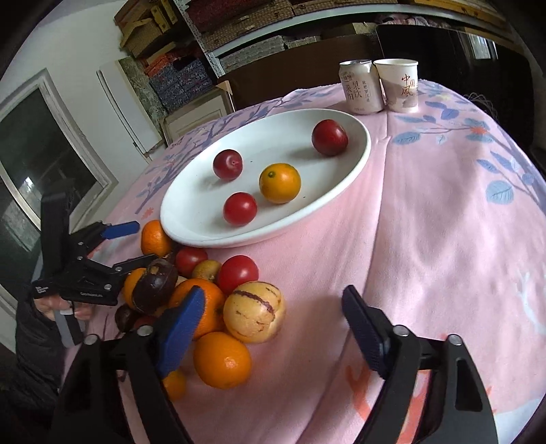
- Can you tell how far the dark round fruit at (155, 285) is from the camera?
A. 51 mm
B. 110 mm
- B
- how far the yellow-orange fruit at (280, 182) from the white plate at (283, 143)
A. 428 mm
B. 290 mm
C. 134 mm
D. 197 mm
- C
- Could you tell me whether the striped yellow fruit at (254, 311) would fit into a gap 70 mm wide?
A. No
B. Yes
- B
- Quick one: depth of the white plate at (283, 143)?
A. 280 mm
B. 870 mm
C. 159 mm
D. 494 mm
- A
